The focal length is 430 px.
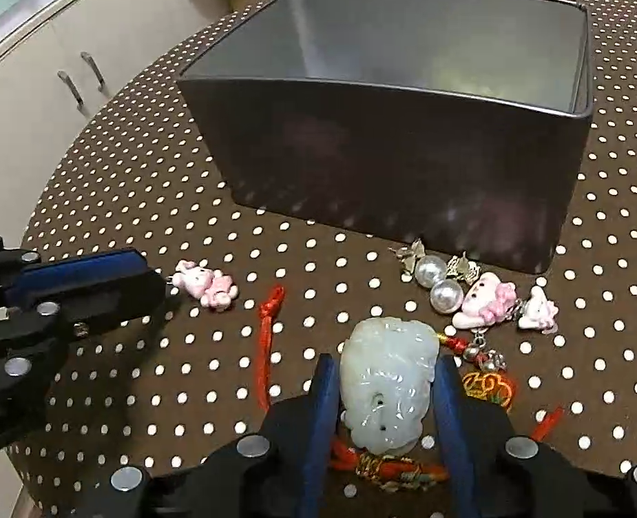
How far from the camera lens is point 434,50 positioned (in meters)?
0.18

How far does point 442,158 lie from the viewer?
0.12m

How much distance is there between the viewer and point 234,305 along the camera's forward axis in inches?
6.44

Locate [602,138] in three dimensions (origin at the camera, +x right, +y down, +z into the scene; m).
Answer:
(0.140, -0.062, 0.173)

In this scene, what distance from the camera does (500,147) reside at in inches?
4.10

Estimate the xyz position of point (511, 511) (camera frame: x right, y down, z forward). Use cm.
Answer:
(3.2, 4.5, 6.0)

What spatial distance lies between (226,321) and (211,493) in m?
0.10

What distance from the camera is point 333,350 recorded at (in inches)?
5.60

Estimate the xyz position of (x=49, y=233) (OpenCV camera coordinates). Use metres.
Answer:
(-0.172, -0.016, 0.230)

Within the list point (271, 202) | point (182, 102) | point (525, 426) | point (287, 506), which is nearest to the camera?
point (287, 506)

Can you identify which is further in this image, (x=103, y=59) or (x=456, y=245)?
(x=103, y=59)

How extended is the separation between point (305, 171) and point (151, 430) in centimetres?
11.2

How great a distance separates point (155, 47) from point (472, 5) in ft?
3.26

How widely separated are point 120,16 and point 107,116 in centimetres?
72.6

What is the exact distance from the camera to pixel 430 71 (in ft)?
0.63

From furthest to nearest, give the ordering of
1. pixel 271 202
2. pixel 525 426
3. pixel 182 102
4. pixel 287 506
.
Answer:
pixel 182 102, pixel 271 202, pixel 525 426, pixel 287 506

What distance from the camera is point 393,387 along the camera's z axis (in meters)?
0.12

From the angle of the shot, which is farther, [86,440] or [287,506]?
[86,440]

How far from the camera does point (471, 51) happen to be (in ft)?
0.57

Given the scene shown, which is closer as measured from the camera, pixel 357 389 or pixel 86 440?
pixel 357 389

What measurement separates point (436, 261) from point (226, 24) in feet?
1.14

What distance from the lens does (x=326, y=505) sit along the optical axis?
11.2cm

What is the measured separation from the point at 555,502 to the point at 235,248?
0.15 meters
